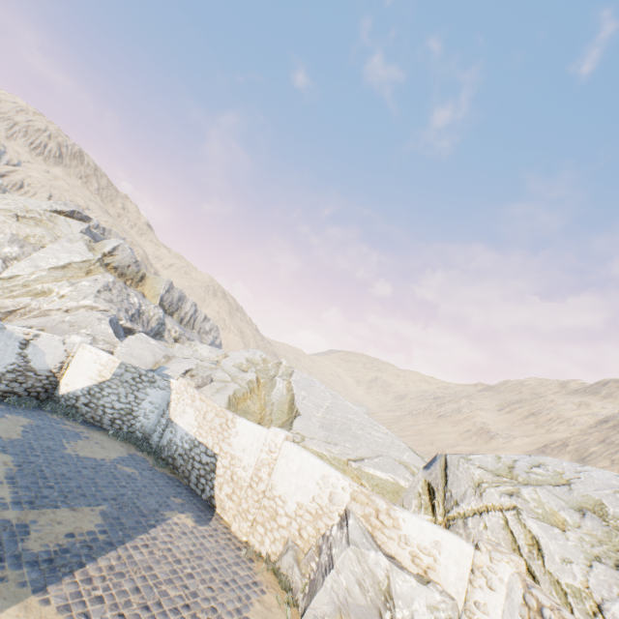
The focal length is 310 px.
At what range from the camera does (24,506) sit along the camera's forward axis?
7277 mm

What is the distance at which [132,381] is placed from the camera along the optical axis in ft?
48.1

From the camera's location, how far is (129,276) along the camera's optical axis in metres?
34.8

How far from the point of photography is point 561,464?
10.9m

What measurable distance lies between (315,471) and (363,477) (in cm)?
302

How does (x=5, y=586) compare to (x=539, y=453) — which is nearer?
(x=5, y=586)

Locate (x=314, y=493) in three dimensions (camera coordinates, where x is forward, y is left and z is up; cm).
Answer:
(881, -15, -525)

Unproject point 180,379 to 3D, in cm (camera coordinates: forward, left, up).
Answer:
(1451, 605, -329)

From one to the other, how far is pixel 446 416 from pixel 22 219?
82974 mm

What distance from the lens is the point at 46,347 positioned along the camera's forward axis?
13.9 m

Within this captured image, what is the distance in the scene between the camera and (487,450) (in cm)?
5256

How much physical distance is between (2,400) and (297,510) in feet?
42.9

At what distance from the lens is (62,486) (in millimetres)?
8562

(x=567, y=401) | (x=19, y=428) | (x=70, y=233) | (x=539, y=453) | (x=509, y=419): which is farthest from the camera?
(x=567, y=401)

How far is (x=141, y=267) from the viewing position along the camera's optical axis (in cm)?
3612

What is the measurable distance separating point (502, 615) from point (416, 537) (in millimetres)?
1825

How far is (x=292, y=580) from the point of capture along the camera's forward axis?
311 inches

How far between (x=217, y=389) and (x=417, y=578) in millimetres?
13236

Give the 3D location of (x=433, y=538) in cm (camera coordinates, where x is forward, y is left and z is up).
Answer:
(687, -276, -508)

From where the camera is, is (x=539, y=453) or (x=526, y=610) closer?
(x=526, y=610)

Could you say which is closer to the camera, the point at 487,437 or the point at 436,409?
the point at 487,437

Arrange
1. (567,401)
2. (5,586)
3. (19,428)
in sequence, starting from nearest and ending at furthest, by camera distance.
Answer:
1. (5,586)
2. (19,428)
3. (567,401)

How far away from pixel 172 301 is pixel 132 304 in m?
8.82
